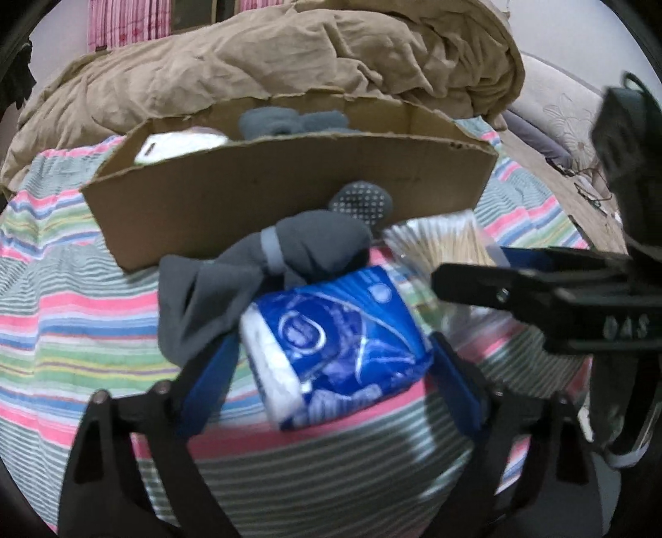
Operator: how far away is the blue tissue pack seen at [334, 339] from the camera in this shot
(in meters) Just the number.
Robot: 0.092
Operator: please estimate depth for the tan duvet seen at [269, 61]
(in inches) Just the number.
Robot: 10.3
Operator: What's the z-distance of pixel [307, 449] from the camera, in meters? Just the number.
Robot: 0.078
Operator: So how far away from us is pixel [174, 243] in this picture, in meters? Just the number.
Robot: 0.119
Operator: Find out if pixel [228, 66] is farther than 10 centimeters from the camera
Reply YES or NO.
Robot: YES
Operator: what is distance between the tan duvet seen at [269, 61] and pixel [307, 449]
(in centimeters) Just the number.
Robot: 41.1
